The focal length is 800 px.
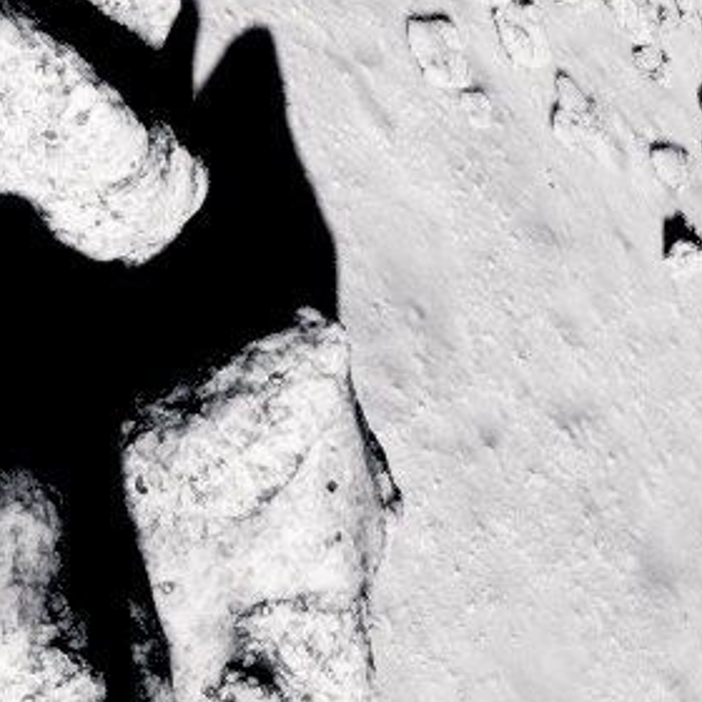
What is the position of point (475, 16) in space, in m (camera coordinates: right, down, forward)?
(1.52, -4.23, 9.98)

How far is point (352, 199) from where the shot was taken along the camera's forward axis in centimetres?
788

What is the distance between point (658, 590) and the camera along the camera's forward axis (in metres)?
9.92

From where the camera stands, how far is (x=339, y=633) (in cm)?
416

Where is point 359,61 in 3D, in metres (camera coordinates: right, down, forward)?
(0.07, -3.10, 8.38)

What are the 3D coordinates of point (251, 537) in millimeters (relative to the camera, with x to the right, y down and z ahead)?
(-510, 911, 4032)

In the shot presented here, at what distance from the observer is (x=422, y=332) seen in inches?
320

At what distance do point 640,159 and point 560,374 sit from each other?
14.0 ft

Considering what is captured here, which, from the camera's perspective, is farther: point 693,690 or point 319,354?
point 693,690

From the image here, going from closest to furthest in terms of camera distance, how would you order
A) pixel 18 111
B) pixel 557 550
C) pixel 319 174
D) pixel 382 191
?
pixel 18 111, pixel 319 174, pixel 382 191, pixel 557 550

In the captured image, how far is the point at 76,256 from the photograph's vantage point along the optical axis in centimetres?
460

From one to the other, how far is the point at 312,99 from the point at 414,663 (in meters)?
5.26

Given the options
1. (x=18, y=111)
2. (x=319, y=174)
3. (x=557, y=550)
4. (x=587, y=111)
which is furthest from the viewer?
(x=587, y=111)

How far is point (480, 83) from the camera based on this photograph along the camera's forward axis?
9.74 m

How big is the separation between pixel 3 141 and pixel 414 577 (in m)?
5.20

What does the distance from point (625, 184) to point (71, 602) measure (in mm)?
10136

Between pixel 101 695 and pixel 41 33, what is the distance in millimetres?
2904

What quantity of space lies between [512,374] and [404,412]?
1.77 metres

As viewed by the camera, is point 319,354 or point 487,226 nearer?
point 319,354

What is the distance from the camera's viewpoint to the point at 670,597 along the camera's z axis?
10071mm

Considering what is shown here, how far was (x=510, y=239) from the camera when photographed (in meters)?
9.46

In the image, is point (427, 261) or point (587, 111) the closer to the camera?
point (427, 261)

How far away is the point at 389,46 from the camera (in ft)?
28.7
